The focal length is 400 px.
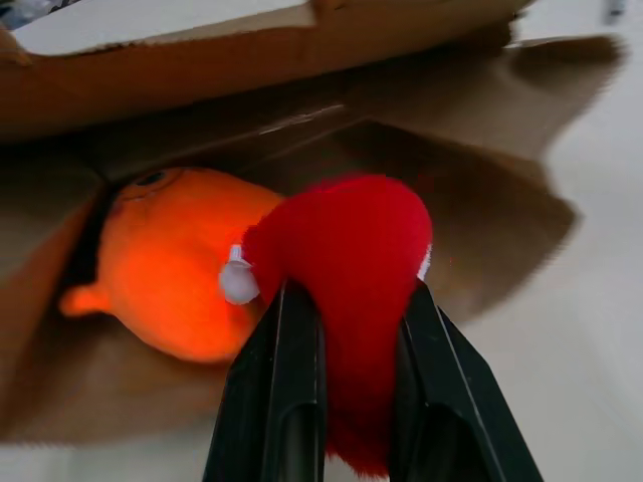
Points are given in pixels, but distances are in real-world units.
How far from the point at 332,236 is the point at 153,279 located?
8.3 cm

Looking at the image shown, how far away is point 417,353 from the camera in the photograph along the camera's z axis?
0.061 m

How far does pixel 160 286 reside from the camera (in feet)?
0.432

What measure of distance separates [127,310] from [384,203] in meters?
0.100

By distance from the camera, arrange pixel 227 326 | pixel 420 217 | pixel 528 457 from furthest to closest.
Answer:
1. pixel 227 326
2. pixel 420 217
3. pixel 528 457

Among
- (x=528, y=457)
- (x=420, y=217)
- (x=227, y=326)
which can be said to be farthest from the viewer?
(x=227, y=326)

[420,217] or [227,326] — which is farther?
[227,326]

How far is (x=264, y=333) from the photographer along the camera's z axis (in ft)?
0.219

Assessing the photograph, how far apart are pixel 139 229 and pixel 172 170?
0.037m

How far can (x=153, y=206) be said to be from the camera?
0.497ft

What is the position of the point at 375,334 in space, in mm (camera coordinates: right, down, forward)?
(10, 16, 65)

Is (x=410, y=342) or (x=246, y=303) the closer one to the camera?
(x=410, y=342)

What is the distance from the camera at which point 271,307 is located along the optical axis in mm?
72

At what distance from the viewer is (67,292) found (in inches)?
5.66

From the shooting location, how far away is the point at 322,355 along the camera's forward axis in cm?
6.2

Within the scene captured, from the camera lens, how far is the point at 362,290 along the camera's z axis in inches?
2.68

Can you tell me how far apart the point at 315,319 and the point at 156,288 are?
0.084 m

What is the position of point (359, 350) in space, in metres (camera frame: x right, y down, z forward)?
(0.007, 0.018, 0.065)

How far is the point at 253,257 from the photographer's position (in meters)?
0.102

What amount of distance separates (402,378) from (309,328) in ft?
0.054

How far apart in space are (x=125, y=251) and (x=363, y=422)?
10.9cm

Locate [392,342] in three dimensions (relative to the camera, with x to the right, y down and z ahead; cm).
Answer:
(1.3, 1.7, 6.5)

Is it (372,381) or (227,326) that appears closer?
(372,381)
